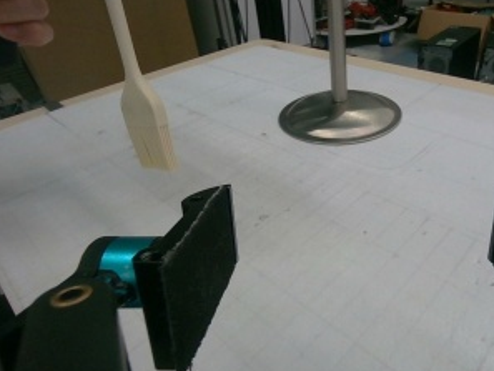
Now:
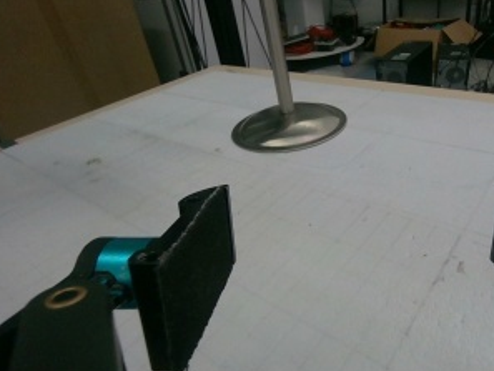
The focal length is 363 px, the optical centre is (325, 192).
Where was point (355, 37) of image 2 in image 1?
[397, 16]
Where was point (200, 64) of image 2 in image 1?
[240, 33]
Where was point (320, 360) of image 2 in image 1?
out of view
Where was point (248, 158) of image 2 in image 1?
[297, 148]
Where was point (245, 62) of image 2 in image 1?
[285, 36]
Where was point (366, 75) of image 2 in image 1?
[407, 59]
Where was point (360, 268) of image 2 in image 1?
[420, 290]
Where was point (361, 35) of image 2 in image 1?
[404, 15]
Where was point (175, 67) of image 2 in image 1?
[213, 34]
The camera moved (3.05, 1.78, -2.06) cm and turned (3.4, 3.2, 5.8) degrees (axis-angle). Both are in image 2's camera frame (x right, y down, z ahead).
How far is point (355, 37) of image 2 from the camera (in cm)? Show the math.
Same point in image 1: (397, 16)
Lens distortion: small
Corrected for the turn = (397, 16) rotated by (-3.4, -3.2, -5.8) degrees = (358, 38)
Shift in x = 358 - 355 = 3 px, too small to triangulate
Depth by eye ~ 336.8 cm
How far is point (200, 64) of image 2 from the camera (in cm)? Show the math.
Same point in image 1: (240, 33)
Lens distortion: small
Corrected for the turn = (240, 33) rotated by (-3.4, -3.2, -5.8) degrees = (206, 66)
Shift in x = 206 - 200 = 6 px, too small to triangulate
Depth by eye ~ 146.7 cm
